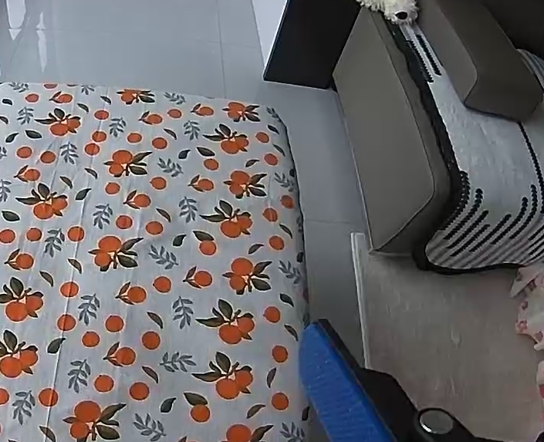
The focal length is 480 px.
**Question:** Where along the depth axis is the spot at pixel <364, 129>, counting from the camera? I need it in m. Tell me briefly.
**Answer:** Roughly 1.49 m from the viewpoint.

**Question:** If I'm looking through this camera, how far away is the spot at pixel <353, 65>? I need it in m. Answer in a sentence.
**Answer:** The camera is 1.57 m from the spot at pixel <353, 65>.

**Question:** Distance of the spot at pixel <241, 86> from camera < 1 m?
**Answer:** No

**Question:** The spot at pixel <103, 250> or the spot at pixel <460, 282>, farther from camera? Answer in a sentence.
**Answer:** The spot at pixel <460, 282> lies farther out.

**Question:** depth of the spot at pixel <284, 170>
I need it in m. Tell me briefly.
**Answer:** Looks like 0.69 m.

